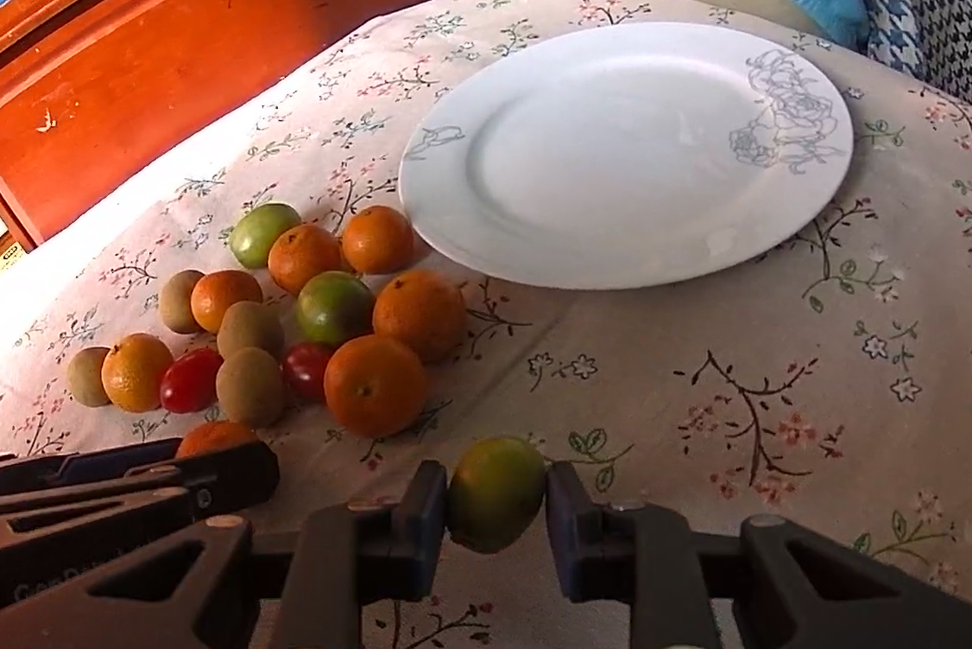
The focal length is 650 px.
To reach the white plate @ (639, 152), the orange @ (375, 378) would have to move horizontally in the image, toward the right.
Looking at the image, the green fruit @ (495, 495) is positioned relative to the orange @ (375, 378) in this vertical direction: down.
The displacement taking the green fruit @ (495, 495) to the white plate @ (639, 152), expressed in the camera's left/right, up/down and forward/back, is 6.4 centimeters to the right, 11.0 centimeters up and 14.3 centimeters forward.
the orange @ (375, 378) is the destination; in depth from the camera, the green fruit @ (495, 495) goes farther
